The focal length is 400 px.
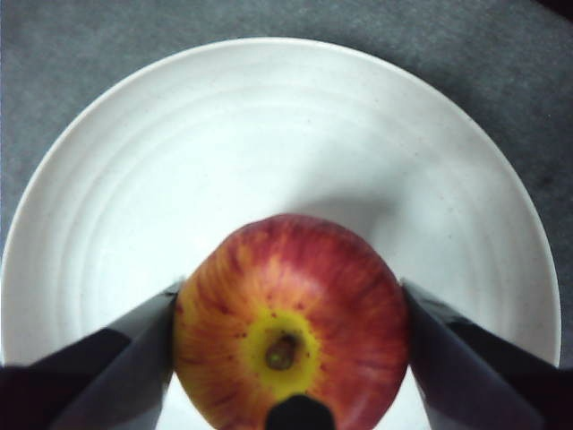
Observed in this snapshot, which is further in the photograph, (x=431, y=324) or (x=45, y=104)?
(x=45, y=104)

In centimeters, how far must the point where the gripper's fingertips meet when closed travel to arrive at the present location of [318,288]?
3.9

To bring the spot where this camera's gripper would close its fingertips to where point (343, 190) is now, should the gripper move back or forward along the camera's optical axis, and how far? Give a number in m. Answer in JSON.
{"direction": "forward", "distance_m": 0.030}

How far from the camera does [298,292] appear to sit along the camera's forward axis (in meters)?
0.096

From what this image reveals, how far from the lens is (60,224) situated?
0.156 m

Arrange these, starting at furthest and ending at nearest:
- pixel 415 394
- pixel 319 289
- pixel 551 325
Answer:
pixel 415 394 > pixel 551 325 > pixel 319 289

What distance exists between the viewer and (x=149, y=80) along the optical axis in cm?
14.5

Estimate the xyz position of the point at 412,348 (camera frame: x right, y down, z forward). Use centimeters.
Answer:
(3.4, 3.9, 11.7)

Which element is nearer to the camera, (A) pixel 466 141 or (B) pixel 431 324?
(B) pixel 431 324

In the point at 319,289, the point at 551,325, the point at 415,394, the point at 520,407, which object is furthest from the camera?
the point at 415,394

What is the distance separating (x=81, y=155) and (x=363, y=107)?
0.344ft

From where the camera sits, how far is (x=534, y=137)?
159 mm

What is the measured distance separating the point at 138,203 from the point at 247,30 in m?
0.084

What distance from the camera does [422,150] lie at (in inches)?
5.72

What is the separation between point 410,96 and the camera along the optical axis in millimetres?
138

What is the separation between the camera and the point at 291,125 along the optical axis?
155mm

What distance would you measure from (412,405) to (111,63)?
18.8 cm

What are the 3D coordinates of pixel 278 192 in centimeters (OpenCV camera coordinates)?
(-0.6, -0.9, 16.6)

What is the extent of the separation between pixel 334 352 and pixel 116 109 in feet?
0.374

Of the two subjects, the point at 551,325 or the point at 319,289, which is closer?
the point at 319,289

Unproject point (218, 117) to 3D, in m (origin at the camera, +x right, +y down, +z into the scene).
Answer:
(-0.029, -0.037, 0.154)

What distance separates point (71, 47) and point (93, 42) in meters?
0.010

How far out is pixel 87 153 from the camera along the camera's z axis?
151 millimetres

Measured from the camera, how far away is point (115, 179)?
0.159 meters

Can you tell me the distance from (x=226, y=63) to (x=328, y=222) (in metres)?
0.074

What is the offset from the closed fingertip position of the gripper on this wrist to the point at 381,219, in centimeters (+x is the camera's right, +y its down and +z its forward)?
(3.6, -2.4, 2.9)

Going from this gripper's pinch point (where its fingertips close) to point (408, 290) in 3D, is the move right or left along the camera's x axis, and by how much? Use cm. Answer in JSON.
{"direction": "right", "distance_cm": 3.5}
